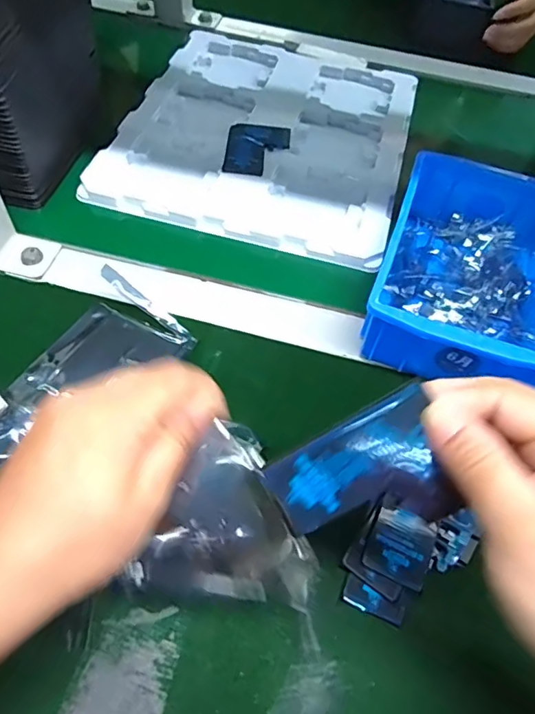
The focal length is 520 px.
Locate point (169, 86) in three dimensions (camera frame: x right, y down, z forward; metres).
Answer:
(-0.107, -0.297, 0.565)

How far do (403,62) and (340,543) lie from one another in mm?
608

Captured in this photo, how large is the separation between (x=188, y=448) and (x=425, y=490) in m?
0.10

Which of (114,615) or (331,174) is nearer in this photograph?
(114,615)

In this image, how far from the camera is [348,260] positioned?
0.43 m

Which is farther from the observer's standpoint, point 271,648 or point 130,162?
point 130,162

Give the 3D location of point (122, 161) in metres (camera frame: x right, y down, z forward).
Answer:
(-0.138, -0.186, 0.492)

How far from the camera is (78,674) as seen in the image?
262mm

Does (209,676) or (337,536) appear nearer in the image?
(209,676)

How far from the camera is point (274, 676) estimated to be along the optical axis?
26.8 centimetres

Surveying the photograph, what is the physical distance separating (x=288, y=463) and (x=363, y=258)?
263 millimetres

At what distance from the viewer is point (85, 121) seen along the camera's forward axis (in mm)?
498

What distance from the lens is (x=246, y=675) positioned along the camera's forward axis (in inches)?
10.57

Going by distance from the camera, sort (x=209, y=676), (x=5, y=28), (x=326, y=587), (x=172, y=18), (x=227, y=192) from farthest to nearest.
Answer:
1. (x=172, y=18)
2. (x=227, y=192)
3. (x=5, y=28)
4. (x=326, y=587)
5. (x=209, y=676)

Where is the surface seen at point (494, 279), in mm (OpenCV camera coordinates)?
(186, -63, 423)

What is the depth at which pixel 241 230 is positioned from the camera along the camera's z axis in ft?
1.48

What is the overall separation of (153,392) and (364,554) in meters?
0.17

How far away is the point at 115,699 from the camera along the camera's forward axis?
0.26 metres

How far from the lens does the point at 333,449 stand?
0.693 feet

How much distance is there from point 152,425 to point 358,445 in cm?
8.4

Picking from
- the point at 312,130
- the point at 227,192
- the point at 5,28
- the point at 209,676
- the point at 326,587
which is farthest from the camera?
the point at 312,130

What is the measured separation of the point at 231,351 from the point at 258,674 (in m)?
0.21

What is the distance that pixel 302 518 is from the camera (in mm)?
221
